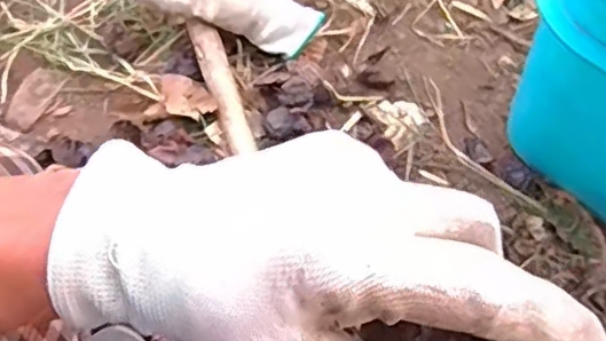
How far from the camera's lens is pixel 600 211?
2.431 ft

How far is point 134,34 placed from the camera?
82.9 centimetres

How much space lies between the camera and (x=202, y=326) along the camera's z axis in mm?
214

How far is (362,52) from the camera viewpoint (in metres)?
0.82

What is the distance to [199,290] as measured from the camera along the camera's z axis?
211 millimetres

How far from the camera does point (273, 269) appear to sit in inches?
7.85

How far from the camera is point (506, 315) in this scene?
19.5cm

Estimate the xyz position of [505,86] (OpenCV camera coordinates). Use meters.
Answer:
(0.218, -0.093, 0.808)

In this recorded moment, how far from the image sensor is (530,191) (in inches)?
29.43

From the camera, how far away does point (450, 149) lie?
771 millimetres
